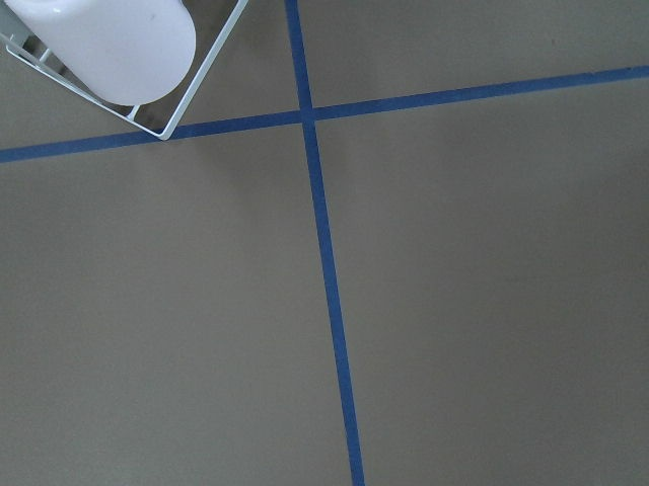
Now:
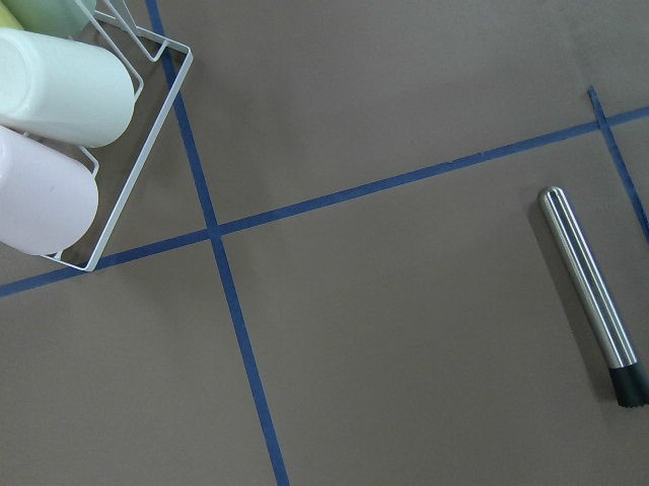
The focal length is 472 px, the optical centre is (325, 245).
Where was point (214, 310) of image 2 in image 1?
[297, 204]
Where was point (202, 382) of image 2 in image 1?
[275, 280]
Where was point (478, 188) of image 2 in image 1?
[619, 110]
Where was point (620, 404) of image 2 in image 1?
out of view
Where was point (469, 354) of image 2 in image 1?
[571, 297]
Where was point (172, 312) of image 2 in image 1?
[251, 199]
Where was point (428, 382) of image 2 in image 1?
[520, 319]
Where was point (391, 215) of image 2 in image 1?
[513, 126]
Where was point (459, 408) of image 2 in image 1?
[549, 353]
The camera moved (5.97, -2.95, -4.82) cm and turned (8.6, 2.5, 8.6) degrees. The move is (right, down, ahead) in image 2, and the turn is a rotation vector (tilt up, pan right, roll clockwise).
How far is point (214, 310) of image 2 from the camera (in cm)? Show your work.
Match in image 1: (297, 204)
Lens distortion: small
With the camera's turn undone = (297, 204) rotated by (-8.6, -2.5, -8.6) degrees = (276, 281)
Disparity in x = 276 - 214 = 62 px
Pixels from centre = 276 - 325 = -49 px
Depth = (focal length * move right - pixels from centre * move ahead) / disparity = (472 * 5.97 - (-49) * (-4.82)) / 62 = (2817.84 - 236.18) / 62 = 2581.66 / 62 = 41.6 cm
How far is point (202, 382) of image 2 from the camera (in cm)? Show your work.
Match in image 1: (275, 280)
Lens distortion: small
With the camera's turn undone = (275, 280) rotated by (-8.6, -2.5, -8.6) degrees = (264, 362)
Disparity in x = 264 - 202 = 62 px
Pixels from centre = 264 - 325 = -61 px
Depth = (focal length * move right - pixels from centre * move ahead) / disparity = (472 * 5.97 - (-61) * (-4.82)) / 62 = (2817.84 - 294.02) / 62 = 2523.82 / 62 = 40.7 cm
